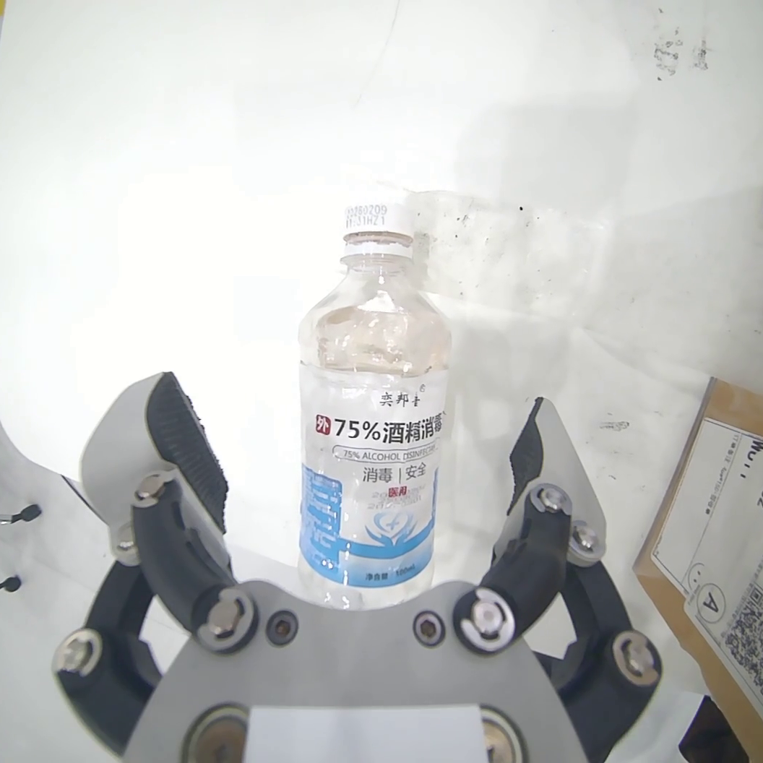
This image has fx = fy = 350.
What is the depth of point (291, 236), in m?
0.18
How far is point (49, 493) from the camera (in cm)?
115.1
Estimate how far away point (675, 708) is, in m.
0.42
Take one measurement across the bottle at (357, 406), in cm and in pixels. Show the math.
Actual span ~ 5.8 cm
Edge pixels: (301, 406), (443, 406)
Span in pixels = 443 - 301 = 142 px
